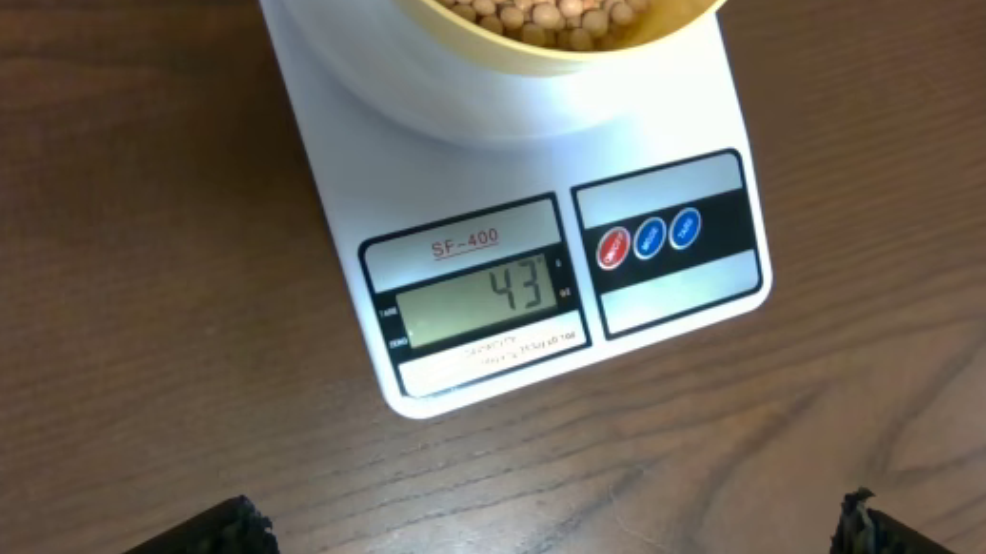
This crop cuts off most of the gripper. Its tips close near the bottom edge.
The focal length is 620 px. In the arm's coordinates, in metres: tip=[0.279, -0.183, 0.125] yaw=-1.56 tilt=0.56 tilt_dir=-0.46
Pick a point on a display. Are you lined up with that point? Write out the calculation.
Display: pixel (503, 294)
Going straight down, the gripper lands at: (453, 431)
Gap right in the image ~ 0.014 m
Gap up in the image ~ 0.049 m
Image right, in the arm's axes = (cos(yaw), sin(yaw)) = (cos(-1.56), sin(-1.56)) = (0.011, -1.000)
Image up, in the arm's axes = (-sin(yaw), cos(yaw)) = (1.000, 0.011)
Move = gap right * image right + gap up * image up = 0.014 * (0.011, -1.000) + 0.049 * (1.000, 0.011) = (0.049, -0.013) m
Goal = tip + move = (0.279, -0.183) + (0.049, -0.013) = (0.328, -0.196) m
Length of the move = sqrt(0.049**2 + (-0.013)**2) = 0.051 m
Lined up (within 0.02 m)? 0.051 >= 0.02, so no
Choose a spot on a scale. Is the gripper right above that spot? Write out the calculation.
Scale: pixel (541, 200)
Going straight down, the gripper lands at: (453, 431)
Gap right in the image ~ 0.026 m
Gap up in the image ~ 0.080 m
Image right, in the arm's axes = (cos(yaw), sin(yaw)) = (cos(-1.56), sin(-1.56)) = (0.011, -1.000)
Image up, in the arm's axes = (-sin(yaw), cos(yaw)) = (1.000, 0.011)
Move = gap right * image right + gap up * image up = 0.026 * (0.011, -1.000) + 0.080 * (1.000, 0.011) = (0.080, -0.025) m
Goal = tip + move = (0.279, -0.183) + (0.080, -0.025) = (0.359, -0.208) m
Length of the move = sqrt(0.080**2 + (-0.025)**2) = 0.084 m
Lined up (within 0.02 m)? 0.084 >= 0.02, so no
